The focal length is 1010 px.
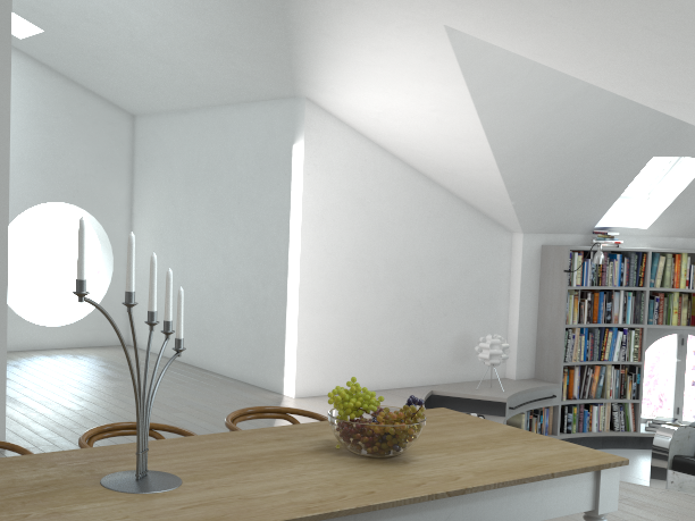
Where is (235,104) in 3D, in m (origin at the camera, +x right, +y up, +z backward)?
(-1.06, 1.48, -9.53)

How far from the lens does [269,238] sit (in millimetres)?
9080

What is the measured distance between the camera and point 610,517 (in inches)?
229

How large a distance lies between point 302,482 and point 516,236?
725 centimetres

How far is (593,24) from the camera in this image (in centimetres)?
581

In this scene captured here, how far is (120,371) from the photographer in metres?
9.65

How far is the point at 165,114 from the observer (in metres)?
10.7

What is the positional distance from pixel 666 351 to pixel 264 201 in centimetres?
1933

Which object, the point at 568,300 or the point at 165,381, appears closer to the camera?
the point at 165,381

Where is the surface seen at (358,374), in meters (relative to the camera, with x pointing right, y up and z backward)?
(0.09, -1.04, -9.20)

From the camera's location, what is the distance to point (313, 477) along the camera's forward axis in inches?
133

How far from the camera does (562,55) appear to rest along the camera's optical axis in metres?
6.28

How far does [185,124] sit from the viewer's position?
1031cm

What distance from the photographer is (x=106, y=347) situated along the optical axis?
11.1 m

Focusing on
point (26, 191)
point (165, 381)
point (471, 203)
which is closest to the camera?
point (165, 381)

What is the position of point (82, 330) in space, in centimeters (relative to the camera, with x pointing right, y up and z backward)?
(-296, -79, -1105)

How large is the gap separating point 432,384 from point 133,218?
395cm

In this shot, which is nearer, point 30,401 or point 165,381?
point 30,401

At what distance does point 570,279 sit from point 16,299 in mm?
9261

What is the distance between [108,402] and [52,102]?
3974mm

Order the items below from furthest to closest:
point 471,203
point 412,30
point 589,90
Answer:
1. point 471,203
2. point 589,90
3. point 412,30

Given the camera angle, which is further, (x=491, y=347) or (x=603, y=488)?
(x=491, y=347)

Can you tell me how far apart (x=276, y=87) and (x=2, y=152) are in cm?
291
